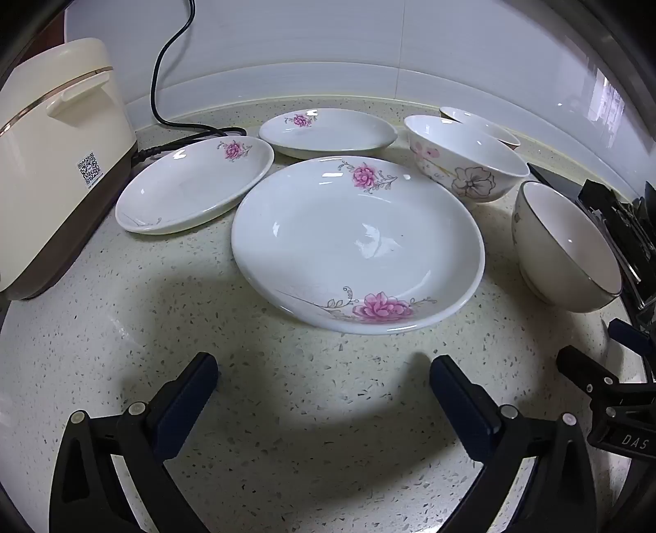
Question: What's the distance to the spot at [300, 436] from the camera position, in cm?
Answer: 9.2 centimeters

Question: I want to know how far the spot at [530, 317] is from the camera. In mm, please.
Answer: 125 millimeters

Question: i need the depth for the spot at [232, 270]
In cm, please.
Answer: 14.4 centimeters

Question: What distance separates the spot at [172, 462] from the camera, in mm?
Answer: 78 millimeters

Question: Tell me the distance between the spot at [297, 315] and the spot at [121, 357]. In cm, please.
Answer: 11.0 centimeters

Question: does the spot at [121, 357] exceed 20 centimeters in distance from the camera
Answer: no

